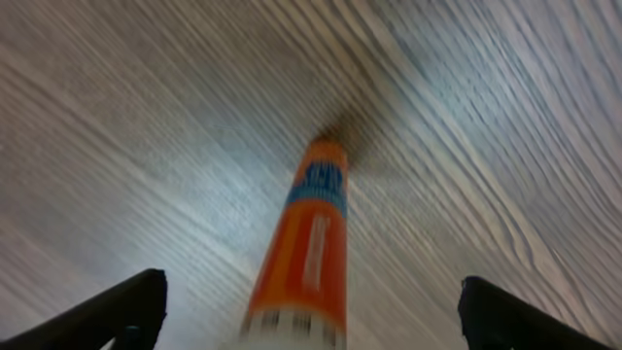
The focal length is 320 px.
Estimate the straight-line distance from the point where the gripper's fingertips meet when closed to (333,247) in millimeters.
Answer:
16

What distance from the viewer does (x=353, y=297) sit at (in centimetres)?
22.7

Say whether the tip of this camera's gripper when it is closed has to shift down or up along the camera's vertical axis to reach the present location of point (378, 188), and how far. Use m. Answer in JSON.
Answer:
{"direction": "up", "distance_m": 0.026}

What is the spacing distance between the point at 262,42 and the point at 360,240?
5.22 inches

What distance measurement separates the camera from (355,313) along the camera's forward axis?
0.766ft

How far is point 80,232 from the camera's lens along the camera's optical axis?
0.759ft

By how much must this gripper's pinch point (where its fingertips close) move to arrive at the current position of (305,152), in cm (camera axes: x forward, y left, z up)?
(8.8, 0.3, 4.8)

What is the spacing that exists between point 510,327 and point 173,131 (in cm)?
18.6

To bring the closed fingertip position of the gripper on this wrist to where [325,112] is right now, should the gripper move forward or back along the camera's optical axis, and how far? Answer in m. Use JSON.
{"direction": "forward", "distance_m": 0.080}

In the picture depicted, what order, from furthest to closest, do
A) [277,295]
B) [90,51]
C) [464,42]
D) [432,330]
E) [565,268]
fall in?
[432,330]
[565,268]
[90,51]
[464,42]
[277,295]

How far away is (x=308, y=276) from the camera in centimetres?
9.0

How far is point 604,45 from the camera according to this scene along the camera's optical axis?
0.147 meters

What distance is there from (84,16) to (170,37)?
0.049m

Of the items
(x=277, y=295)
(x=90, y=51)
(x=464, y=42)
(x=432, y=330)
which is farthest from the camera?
(x=432, y=330)

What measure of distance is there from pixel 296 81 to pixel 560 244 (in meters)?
0.187

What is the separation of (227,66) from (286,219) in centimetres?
9.9

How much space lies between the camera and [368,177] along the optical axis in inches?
7.40

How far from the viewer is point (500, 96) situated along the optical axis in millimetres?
162

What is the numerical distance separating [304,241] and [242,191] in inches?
4.24

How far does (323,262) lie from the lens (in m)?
0.097

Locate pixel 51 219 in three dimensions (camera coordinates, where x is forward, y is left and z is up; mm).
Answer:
(229, 191, -32)

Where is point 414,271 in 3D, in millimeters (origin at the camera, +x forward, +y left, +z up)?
(212, -69, -64)

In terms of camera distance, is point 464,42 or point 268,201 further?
point 268,201

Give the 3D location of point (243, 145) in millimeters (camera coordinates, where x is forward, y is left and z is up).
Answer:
(189, 41, 18)

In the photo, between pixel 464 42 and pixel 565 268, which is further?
pixel 565 268

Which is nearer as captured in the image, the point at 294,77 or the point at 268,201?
the point at 294,77

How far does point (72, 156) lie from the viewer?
20.5 centimetres
